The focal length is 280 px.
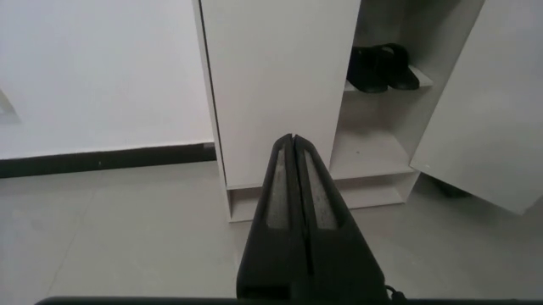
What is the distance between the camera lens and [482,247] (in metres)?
0.777

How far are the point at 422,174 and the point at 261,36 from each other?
79.9 centimetres

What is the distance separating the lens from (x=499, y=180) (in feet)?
2.112

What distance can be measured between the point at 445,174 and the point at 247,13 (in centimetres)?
62.3

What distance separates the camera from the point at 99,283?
695 millimetres

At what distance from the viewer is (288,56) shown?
0.497 metres

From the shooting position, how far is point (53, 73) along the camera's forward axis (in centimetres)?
73.7

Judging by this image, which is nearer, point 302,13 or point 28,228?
point 302,13

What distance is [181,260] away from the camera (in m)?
0.737

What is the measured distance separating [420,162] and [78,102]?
3.186 ft

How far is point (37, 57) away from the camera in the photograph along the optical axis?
2.326 ft

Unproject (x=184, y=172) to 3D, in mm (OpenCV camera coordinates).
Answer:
(-294, 58, 947)

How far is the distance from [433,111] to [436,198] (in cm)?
35.9

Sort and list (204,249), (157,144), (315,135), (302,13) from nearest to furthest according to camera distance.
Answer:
1. (302,13)
2. (315,135)
3. (204,249)
4. (157,144)

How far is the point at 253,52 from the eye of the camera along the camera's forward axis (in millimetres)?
481

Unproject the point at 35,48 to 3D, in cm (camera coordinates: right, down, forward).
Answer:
(-59.3, -26.9, 69.5)

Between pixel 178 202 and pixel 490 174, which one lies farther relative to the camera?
pixel 178 202

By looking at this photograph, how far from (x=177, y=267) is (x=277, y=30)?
0.623 m

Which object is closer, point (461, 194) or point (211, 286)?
point (211, 286)

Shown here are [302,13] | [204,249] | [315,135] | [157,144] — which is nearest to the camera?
[302,13]

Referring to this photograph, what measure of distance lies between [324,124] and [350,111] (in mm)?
372

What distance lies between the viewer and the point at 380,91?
2.045 feet

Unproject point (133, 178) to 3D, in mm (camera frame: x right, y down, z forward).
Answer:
(-459, 76, 927)
